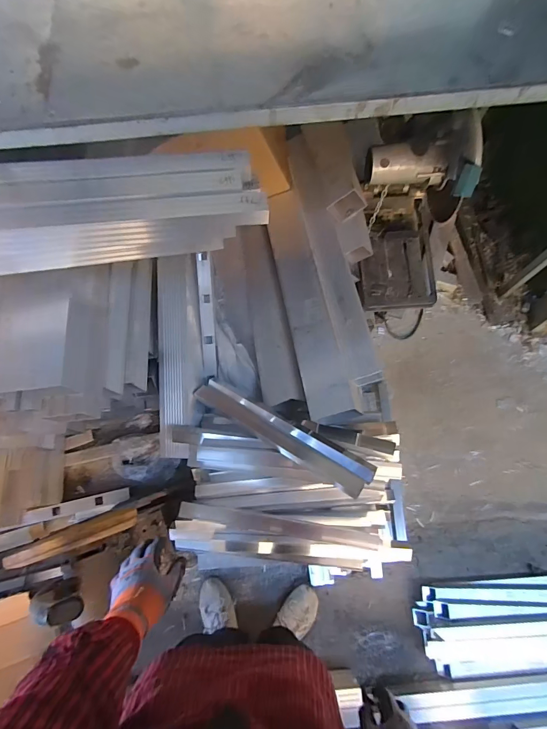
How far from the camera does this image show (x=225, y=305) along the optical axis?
117.5 cm

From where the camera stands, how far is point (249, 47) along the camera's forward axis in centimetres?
62.0

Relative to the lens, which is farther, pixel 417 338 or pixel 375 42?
pixel 417 338

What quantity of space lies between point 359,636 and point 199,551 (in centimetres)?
53.9

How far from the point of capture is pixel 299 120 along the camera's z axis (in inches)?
23.65

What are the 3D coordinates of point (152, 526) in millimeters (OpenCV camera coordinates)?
(-374, 501, 1137)

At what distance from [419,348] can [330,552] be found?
0.745m

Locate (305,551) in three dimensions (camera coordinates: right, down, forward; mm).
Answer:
(101, 595, 1169)

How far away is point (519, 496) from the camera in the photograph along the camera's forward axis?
1.177 metres

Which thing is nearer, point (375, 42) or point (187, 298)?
point (375, 42)

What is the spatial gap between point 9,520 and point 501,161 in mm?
2127

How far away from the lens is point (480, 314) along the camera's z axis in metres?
1.382

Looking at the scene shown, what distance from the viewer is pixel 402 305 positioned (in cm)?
128.1

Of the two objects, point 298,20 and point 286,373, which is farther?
point 286,373

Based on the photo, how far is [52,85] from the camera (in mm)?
598

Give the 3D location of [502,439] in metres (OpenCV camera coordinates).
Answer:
(0.795, 0.261, 1.273)

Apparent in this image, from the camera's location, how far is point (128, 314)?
0.953 metres

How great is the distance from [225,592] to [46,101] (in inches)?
49.43

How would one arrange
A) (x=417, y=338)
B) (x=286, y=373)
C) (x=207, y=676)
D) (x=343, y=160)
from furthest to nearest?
1. (x=417, y=338)
2. (x=343, y=160)
3. (x=286, y=373)
4. (x=207, y=676)

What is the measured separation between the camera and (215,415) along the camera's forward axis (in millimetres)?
1103

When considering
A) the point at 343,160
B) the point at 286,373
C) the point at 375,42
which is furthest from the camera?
the point at 343,160

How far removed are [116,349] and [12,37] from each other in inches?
22.98

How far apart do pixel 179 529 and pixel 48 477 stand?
0.443 m
